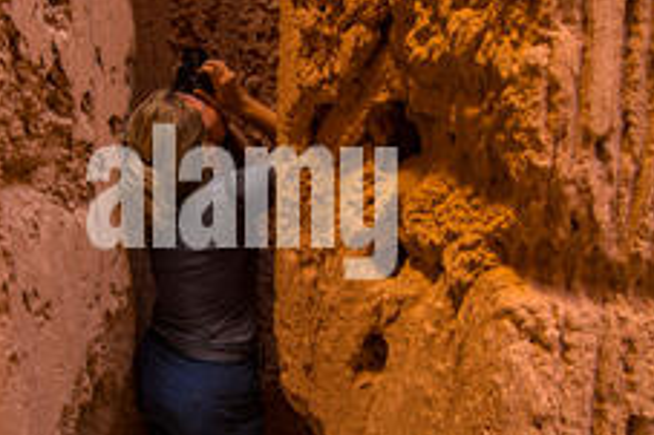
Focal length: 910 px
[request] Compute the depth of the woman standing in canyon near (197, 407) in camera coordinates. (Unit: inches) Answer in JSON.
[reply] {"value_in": 90.7}
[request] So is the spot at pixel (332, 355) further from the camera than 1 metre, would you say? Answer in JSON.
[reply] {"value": true}
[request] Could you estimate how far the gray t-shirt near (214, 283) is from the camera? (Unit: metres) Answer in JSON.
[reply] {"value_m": 2.320}
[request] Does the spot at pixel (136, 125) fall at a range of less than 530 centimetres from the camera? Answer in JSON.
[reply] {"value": true}
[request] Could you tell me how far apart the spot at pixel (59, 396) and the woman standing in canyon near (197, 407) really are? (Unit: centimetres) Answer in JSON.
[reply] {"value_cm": 44.2}
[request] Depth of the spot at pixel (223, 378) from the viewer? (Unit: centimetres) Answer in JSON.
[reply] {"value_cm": 233.2}
